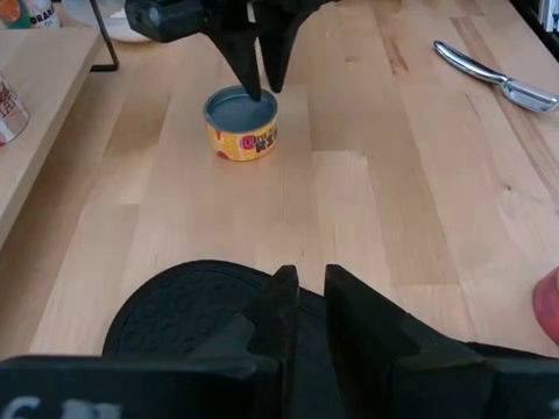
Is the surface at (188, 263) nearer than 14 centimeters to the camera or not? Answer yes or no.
no
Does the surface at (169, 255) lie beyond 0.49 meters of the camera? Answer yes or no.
no
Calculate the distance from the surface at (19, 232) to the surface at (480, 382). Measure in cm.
33.3 centimeters
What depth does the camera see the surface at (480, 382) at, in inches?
1.5 inches
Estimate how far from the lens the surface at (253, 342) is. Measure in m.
0.062 meters
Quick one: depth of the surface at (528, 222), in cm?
28.8 centimeters
